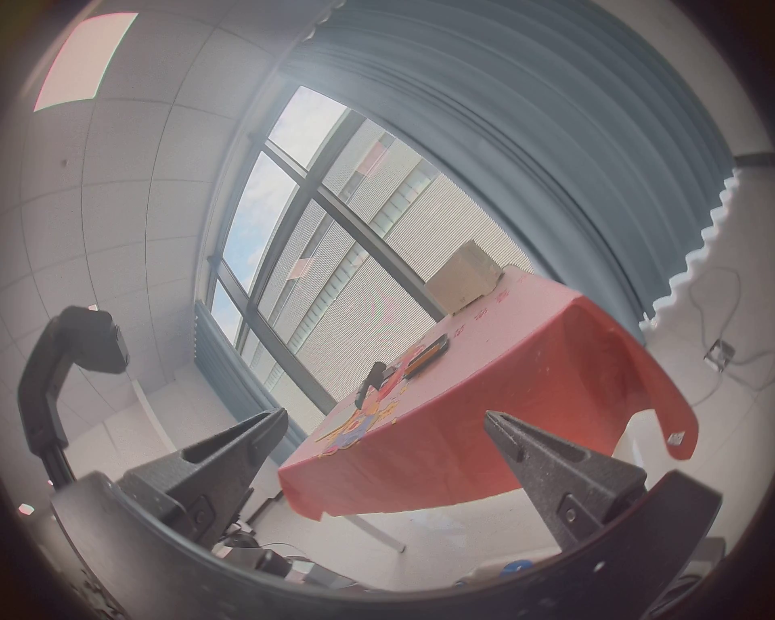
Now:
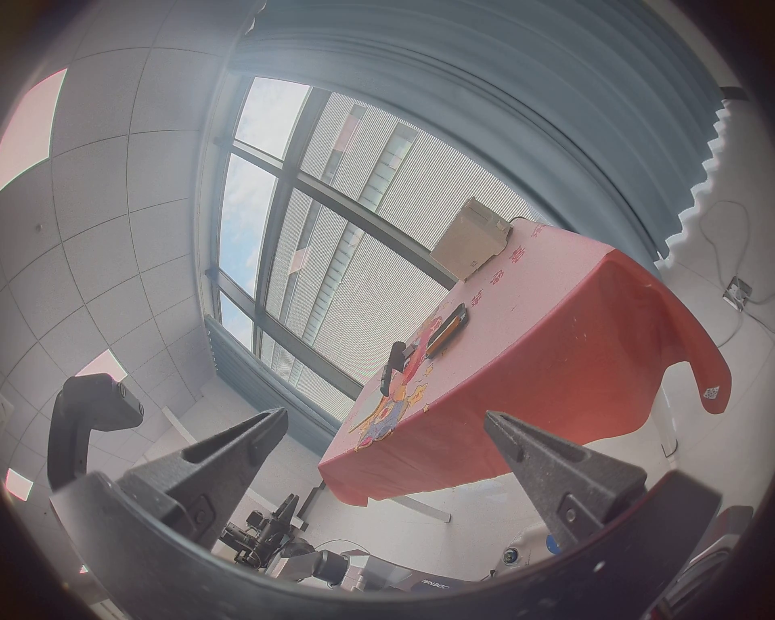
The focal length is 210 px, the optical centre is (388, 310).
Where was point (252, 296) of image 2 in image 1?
[247, 292]
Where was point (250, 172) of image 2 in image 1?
[273, 173]
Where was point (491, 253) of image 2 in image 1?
[480, 293]
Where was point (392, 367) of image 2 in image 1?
[369, 384]
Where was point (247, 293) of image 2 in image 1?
[243, 288]
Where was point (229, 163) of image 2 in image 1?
[256, 160]
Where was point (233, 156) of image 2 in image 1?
[261, 154]
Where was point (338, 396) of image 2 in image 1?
[310, 408]
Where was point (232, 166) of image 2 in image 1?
[258, 163]
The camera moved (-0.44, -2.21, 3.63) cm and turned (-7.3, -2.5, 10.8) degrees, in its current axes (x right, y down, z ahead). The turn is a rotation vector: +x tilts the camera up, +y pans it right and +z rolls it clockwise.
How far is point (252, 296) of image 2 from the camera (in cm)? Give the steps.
Same point in image 1: (247, 292)
Lens distortion: too large to triangulate
Estimated depth ≈ 193.4 cm
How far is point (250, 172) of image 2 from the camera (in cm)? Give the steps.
Same point in image 1: (273, 173)
Lens distortion: too large to triangulate
Estimated depth ≈ 126.6 cm
